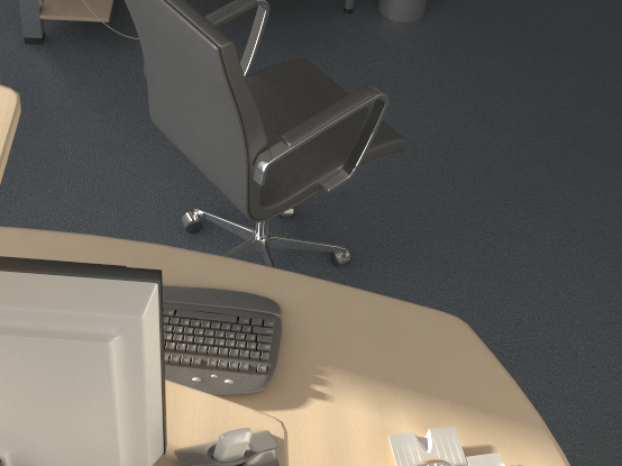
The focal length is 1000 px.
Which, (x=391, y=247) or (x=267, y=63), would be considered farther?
(x=267, y=63)

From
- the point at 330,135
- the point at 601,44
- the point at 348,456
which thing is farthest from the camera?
the point at 601,44

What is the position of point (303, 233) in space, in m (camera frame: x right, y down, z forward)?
(-0.02, 0.00, 3.28)

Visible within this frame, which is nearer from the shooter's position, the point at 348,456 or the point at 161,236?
the point at 348,456

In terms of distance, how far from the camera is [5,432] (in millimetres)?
1419

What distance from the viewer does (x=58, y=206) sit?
329cm

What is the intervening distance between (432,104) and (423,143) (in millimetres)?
257

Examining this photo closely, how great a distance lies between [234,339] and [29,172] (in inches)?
67.6

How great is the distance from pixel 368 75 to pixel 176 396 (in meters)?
2.54

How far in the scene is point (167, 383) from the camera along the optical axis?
1681 mm

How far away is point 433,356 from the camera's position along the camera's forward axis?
197 centimetres

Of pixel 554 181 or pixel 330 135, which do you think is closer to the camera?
pixel 330 135

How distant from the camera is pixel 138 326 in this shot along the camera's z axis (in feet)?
4.20

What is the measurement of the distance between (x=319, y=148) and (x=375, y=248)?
0.61m

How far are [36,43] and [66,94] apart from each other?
37 cm

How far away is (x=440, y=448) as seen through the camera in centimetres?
179

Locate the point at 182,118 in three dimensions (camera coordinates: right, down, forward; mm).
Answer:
(-341, -305, 2652)

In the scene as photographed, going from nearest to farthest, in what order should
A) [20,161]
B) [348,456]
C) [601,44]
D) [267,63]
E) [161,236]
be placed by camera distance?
1. [348,456]
2. [161,236]
3. [20,161]
4. [267,63]
5. [601,44]

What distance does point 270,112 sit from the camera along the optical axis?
286cm

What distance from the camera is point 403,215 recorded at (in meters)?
3.38

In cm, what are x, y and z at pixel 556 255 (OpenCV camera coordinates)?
(82, 7, 329)

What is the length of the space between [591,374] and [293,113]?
3.81 feet

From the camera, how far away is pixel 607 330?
3.06m
